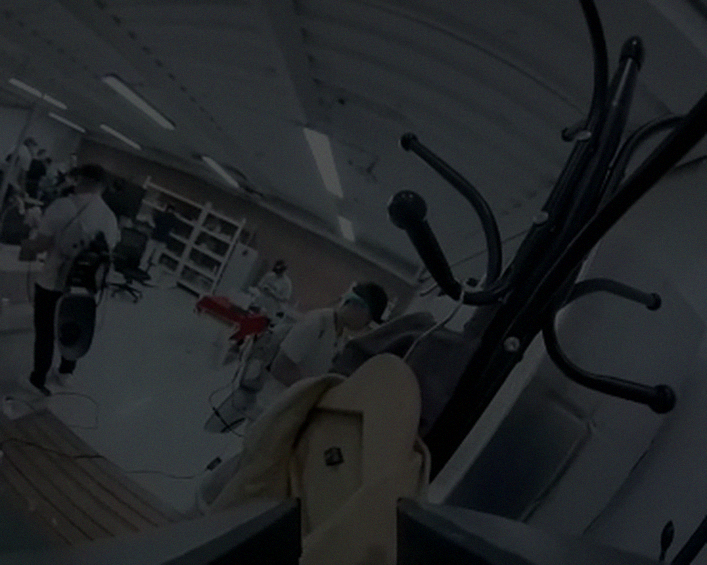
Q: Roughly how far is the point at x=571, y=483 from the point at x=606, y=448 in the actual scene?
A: roughly 0.1m
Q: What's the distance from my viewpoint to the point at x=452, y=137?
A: roughly 1.9m
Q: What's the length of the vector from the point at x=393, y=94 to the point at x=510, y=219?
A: roughly 1.3m
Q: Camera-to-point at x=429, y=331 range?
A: roughly 0.2m
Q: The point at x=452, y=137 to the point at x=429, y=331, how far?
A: roughly 2.1m
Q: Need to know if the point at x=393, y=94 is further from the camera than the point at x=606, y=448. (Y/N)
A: Y
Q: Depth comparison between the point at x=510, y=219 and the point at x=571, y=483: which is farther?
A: the point at x=510, y=219
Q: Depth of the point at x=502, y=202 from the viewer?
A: roughly 2.3m
